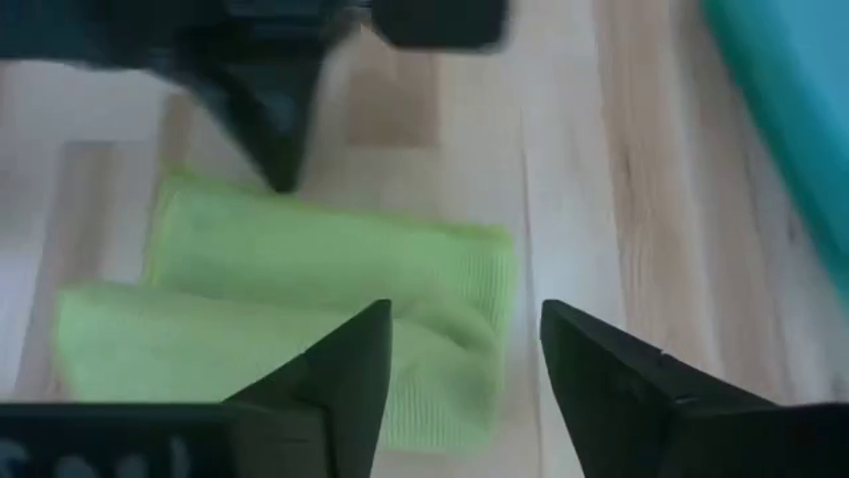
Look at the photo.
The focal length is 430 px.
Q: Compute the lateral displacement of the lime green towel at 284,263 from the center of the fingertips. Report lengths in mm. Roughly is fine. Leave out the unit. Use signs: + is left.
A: +73
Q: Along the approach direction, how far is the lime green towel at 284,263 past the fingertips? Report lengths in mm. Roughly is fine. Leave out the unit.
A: 78
